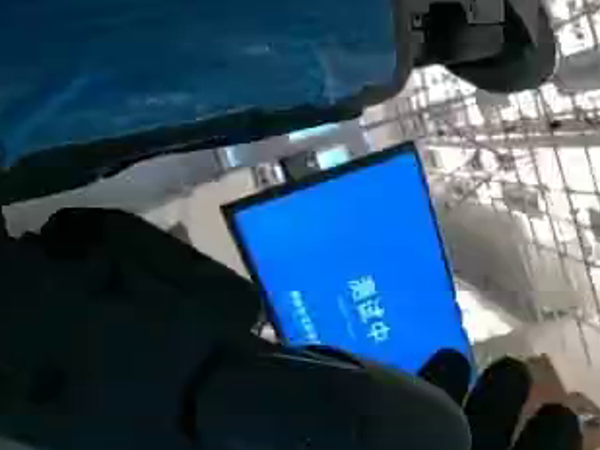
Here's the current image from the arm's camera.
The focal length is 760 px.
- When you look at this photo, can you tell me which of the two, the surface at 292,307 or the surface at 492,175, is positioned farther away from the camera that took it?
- The surface at 492,175.
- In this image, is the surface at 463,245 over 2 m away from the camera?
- Yes.
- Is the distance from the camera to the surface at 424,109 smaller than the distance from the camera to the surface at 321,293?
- No.
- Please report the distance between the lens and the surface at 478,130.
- Roughly 5.78 m.
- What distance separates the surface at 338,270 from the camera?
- Roughly 1.38 m.
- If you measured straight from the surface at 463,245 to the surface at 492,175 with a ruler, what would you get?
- Roughly 0.59 m.
